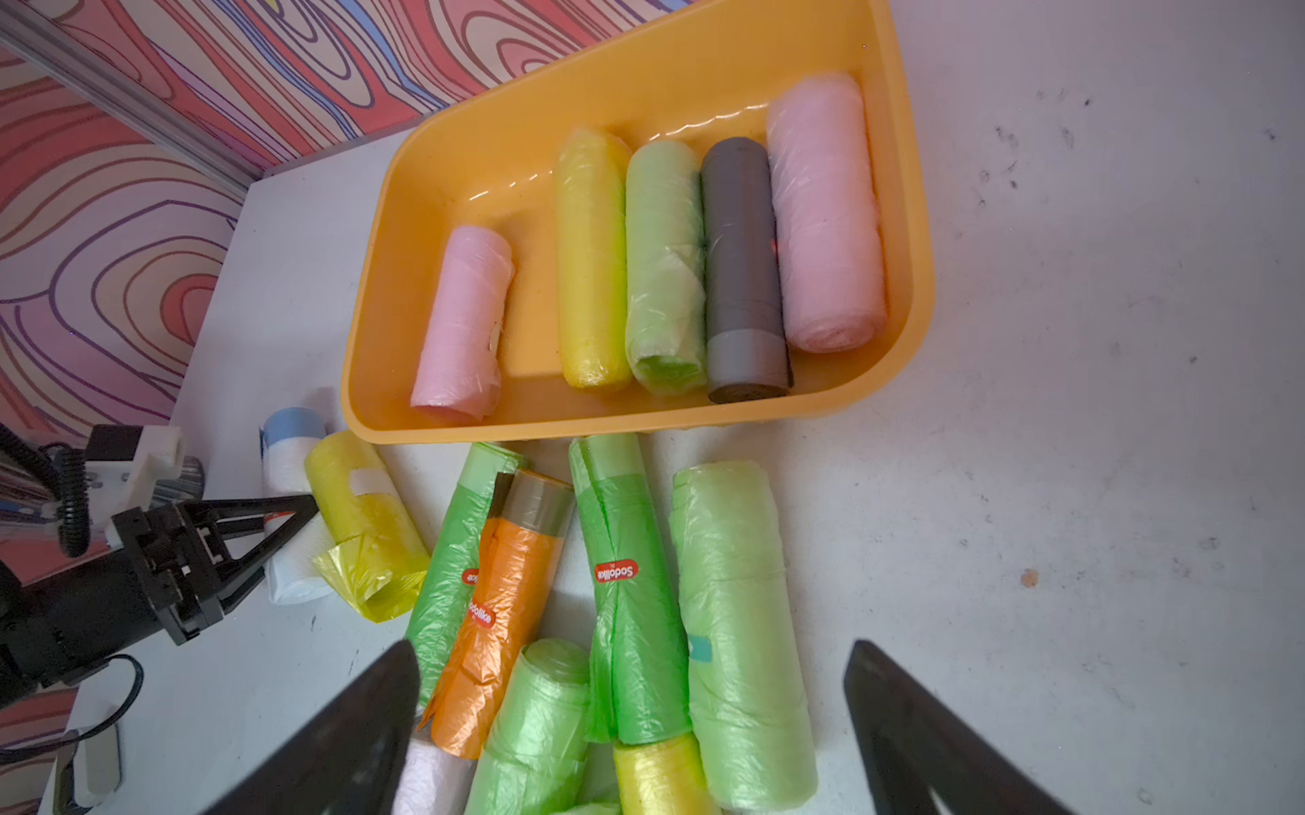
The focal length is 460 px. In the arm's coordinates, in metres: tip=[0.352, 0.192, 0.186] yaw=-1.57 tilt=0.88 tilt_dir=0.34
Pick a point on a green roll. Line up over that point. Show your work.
Green roll: at (750, 714)
Going straight down, the gripper lands at: (737, 626)
Offset right in the image ≈ 0.003 m
Offset up in the image ≈ -0.032 m
Image right, in the arm's axes = (cos(yaw), sin(yaw)) = (cos(-1.57), sin(-1.57)) = (0.001, -1.000)
Image up, in the arm's axes = (-sin(yaw), cos(yaw)) = (1.000, 0.001)
Move = offset right * image right + offset up * image up = 0.003 * (0.001, -1.000) + (-0.032) * (1.000, 0.001) = (-0.032, -0.003) m
Goal = tip + move = (0.352, 0.192) + (-0.032, -0.003) = (0.320, 0.189) m
Length of the move = sqrt((-0.032)^2 + (-0.003)^2) = 0.032 m
Already lined up (within 0.02 m)? 0.032 >= 0.02, so no
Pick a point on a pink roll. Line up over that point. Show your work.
Pink roll: at (826, 213)
Going straight down, the gripper lands at: (737, 626)
Offset right in the image ≈ 0.062 m
Offset up in the image ≈ 0.190 m
Image right, in the arm's axes = (cos(yaw), sin(yaw)) = (cos(-1.57), sin(-1.57)) = (0.001, -1.000)
Image up, in the arm's axes = (-sin(yaw), cos(yaw)) = (1.000, 0.001)
Move = offset right * image right + offset up * image up = 0.062 * (0.001, -1.000) + 0.190 * (1.000, 0.001) = (0.190, -0.062) m
Goal = tip + move = (0.352, 0.192) + (0.190, -0.062) = (0.542, 0.130) m
Length of the move = sqrt(0.190^2 + (-0.062)^2) = 0.200 m
Already lined up (within 0.02 m)? 0.200 >= 0.02, so no
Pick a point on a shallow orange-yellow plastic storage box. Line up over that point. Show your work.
Shallow orange-yellow plastic storage box: at (686, 80)
Going straight down, the gripper lands at: (737, 626)
Offset right in the image ≈ -0.011 m
Offset up in the image ≈ 0.323 m
Image right, in the arm's axes = (cos(yaw), sin(yaw)) = (cos(-1.57), sin(-1.57)) = (0.001, -1.000)
Image up, in the arm's axes = (-sin(yaw), cos(yaw)) = (1.000, 0.001)
Move = offset right * image right + offset up * image up = -0.011 * (0.001, -1.000) + 0.323 * (1.000, 0.001) = (0.323, 0.011) m
Goal = tip + move = (0.352, 0.192) + (0.323, 0.011) = (0.675, 0.203) m
Length of the move = sqrt(0.323^2 + 0.011^2) = 0.323 m
Already lined up (within 0.02 m)? 0.323 >= 0.02, so no
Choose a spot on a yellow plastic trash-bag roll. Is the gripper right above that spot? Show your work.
Yellow plastic trash-bag roll: at (374, 567)
Going straight down, the gripper lands at: (737, 626)
Offset right in the image ≈ -0.236 m
Offset up in the image ≈ 0.025 m
Image right, in the arm's axes = (cos(yaw), sin(yaw)) = (cos(-1.57), sin(-1.57)) = (0.001, -1.000)
Image up, in the arm's axes = (-sin(yaw), cos(yaw)) = (1.000, 0.001)
Move = offset right * image right + offset up * image up = -0.236 * (0.001, -1.000) + 0.025 * (1.000, 0.001) = (0.025, 0.236) m
Goal = tip + move = (0.352, 0.192) + (0.025, 0.236) = (0.377, 0.428) m
Length of the move = sqrt(0.025^2 + 0.236^2) = 0.237 m
Lined up (within 0.02 m)? 0.237 >= 0.02, so no
